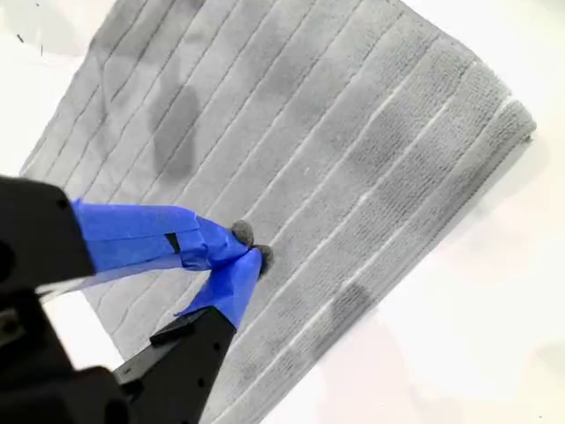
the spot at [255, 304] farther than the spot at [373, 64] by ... 1.2 inches
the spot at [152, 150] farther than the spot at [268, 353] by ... 1.4 inches
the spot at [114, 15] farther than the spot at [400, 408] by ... 3.4 inches
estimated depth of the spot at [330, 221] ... 8.2 inches
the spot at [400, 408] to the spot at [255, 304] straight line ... 3.6 inches
